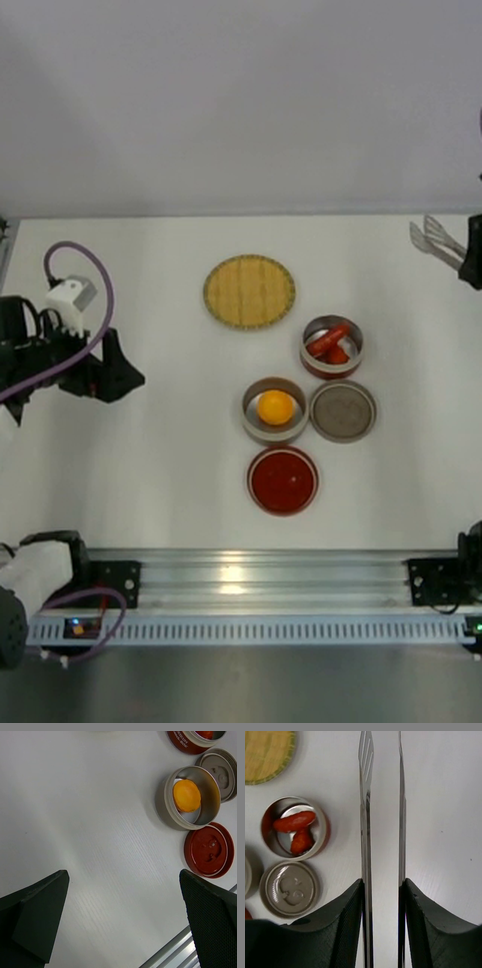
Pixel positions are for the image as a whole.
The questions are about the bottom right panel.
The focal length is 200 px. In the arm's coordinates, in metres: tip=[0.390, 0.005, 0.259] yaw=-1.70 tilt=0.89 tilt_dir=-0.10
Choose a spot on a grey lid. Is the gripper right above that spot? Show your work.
Grey lid: pixel (288, 889)
Spot straight below the gripper: (389, 867)
Offset right in the picture ≈ -0.200 m
Offset up in the picture ≈ -0.046 m
Picture right, in the arm's axes = (cos(yaw), sin(yaw)) = (cos(-1.70), sin(-1.70)) = (-0.129, -0.992)
Picture up, in the arm's axes = (-sin(yaw), cos(yaw)) = (0.992, -0.129)
Move = offset right × picture right + offset up × picture up = -0.200 × (-0.129, -0.992) + (-0.046) × (0.992, -0.129) = (-0.020, 0.204) m
New position = tip + move = (0.390, 0.005) + (-0.020, 0.204) = (0.370, 0.209) m
Distance to move = √((-0.020)² + 0.204²) = 0.205 m
Lined up (within 0.02 m)? 0.205 ≥ 0.02, so no
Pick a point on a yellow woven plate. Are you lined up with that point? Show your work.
Yellow woven plate: pixel (256, 754)
Spot straight below the gripper: (389, 867)
Offset right in the picture ≈ -0.267 m
Offset up in the picture ≈ 0.222 m
Picture right, in the arm's axes = (cos(yaw), sin(yaw)) = (cos(-1.70), sin(-1.70)) = (-0.129, -0.992)
Picture up, in the arm's axes = (-sin(yaw), cos(yaw)) = (0.992, -0.129)
Move = offset right × picture right + offset up × picture up = -0.267 × (-0.129, -0.992) + 0.222 × (0.992, -0.129) = (0.255, 0.236) m
New position = tip + move = (0.390, 0.005) + (0.255, 0.236) = (0.645, 0.241) m
Distance to move = √(0.255² + 0.236²) = 0.347 m
Lined up (within 0.02 m)? 0.347 ≥ 0.02, so no
